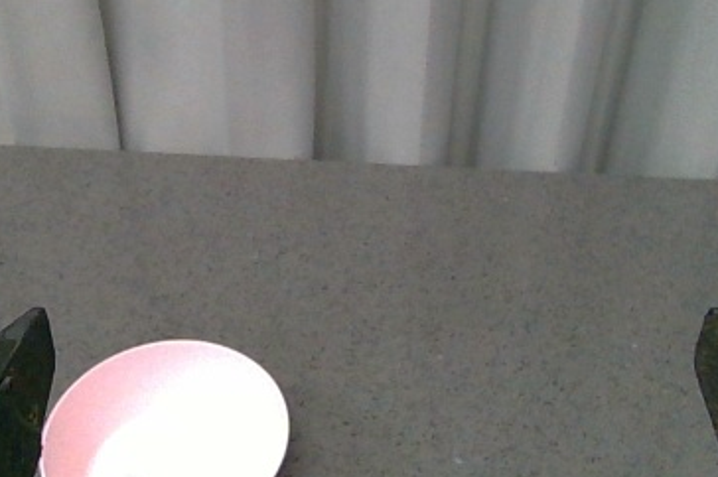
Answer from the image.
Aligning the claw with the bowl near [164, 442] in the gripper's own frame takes 8.1 cm to the left and 28.9 cm down.
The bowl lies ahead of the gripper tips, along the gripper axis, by 22.0 cm.
